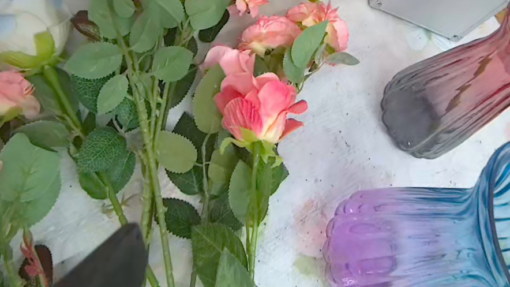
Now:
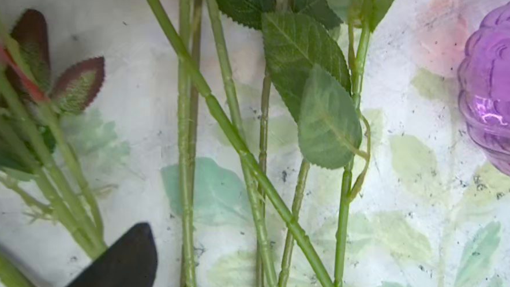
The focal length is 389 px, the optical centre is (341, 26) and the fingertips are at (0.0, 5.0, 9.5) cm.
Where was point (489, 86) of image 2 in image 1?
[345, 255]
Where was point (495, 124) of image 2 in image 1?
[346, 281]
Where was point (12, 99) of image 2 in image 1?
out of view
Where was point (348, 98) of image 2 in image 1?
[246, 273]
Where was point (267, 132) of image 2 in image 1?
out of view
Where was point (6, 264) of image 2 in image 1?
out of view
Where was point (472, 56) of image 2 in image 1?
[332, 237]
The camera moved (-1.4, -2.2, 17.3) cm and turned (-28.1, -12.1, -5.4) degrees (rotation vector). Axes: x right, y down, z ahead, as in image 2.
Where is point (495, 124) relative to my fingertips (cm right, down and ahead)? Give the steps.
Same point in image 1: (346, 281)
Lens distortion: small
With the camera's turn undone = (346, 281) rotated by (28.1, 12.1, 5.4) degrees = (411, 66)
Shift in x = 411 − 495 = -84 px
Pixels from centre = 411 − 341 = 70 px
Depth = (focal length × move right − pixels from centre × move ahead) ÷ shift = (389 × (-1.4) − 70 × 17.3) ÷ (-84) = (-544.6 − 1211) ÷ (-84) = -1755.6 ÷ (-84) = 20.9 cm
Right of the camera ≈ 8.4 cm
Down from the camera ≈ 4.9 cm
Offset = (right, down, depth) − fingertips = (8.4, 4.9, 20.9) − (0.0, 5.0, 9.5) = (8.4, -0.1, 11.4) cm
Between the fingers? no
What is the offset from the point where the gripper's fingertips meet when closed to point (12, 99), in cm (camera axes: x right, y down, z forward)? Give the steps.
Same point in image 1: out of view, so can't triangulate
Estimated depth ≈ 15.7 cm
Right of the camera = (x − centre x) × depth ÷ focal length = (12 − 341) × 15.7 ÷ 389 = -13.3 cm
Down from the camera = (y − centre y) × depth ÷ focal length = (99 − 26) × 15.7 ÷ 389 = 2.9 cm
Offset = (right, down, depth) − fingertips = (-13.3, 2.9, 15.7) − (0.0, 5.0, 9.5) = (-13.3, -2.1, 6.2) cm
Between the fingers? no
